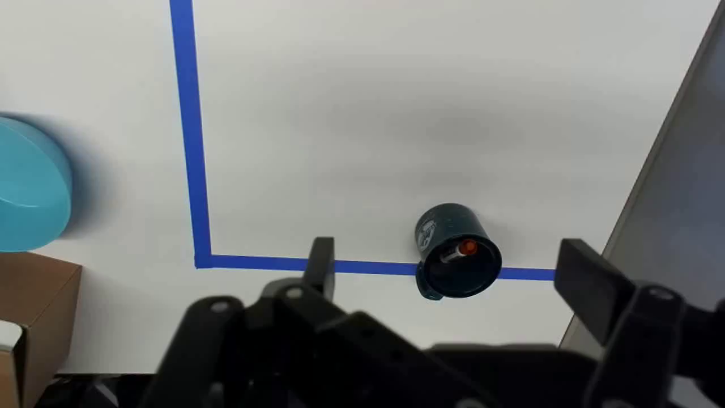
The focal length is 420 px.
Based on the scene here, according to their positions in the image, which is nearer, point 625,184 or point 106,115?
point 106,115

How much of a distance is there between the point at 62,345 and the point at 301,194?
1.476ft

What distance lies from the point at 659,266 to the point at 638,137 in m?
0.20

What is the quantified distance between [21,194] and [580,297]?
0.66 meters

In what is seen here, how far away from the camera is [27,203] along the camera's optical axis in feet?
1.81

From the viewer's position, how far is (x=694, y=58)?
51.3 cm

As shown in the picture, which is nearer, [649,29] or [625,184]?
[649,29]

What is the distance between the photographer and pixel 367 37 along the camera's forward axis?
1.569 ft

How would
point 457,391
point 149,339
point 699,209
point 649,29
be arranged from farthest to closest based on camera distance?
point 149,339 > point 699,209 > point 649,29 > point 457,391

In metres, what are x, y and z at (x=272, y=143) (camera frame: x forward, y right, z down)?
(0.535, -0.118, -0.081)

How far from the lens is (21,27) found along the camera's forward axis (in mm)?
451

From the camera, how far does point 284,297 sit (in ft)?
0.37

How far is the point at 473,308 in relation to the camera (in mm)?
704

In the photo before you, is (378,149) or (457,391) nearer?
(457,391)

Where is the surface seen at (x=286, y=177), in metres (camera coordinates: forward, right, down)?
(0.561, -0.105, -0.038)

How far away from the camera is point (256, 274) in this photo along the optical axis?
0.64 metres

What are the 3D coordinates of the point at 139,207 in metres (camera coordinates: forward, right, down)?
(0.571, -0.309, 0.003)

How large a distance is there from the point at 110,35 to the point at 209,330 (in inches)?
19.22

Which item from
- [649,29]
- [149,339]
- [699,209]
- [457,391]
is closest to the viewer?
[457,391]

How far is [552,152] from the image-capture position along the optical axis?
0.56 meters

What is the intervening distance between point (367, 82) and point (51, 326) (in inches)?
21.55

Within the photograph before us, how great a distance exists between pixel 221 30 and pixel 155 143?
6.63 inches

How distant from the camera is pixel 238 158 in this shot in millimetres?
544
